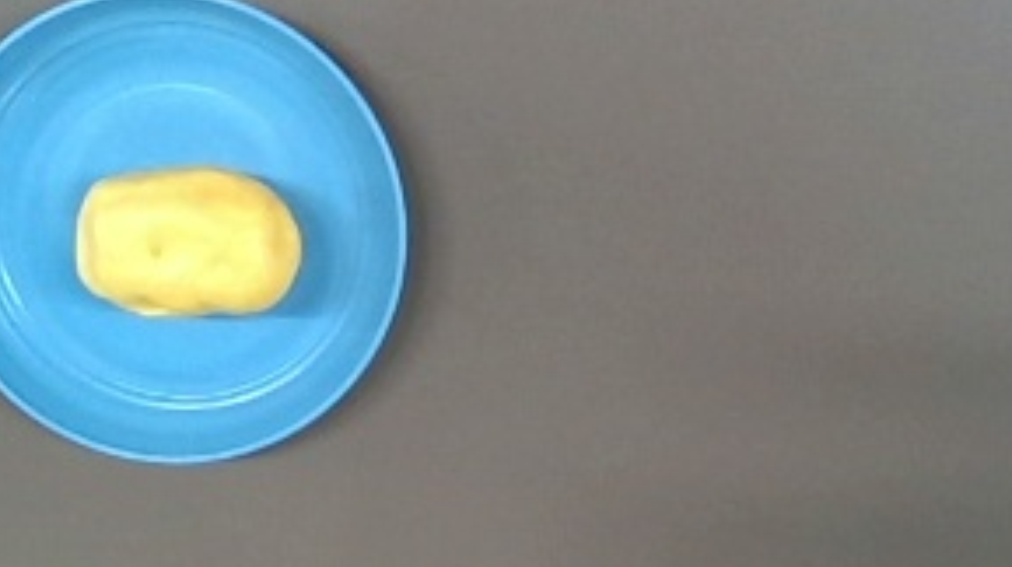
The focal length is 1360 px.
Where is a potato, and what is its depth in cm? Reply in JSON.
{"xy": [190, 239], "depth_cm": 52.1}
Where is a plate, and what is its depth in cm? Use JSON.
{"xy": [152, 75], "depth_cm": 55.7}
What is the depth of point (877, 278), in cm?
57.5
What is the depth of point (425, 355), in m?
0.585
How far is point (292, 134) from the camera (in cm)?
56.0
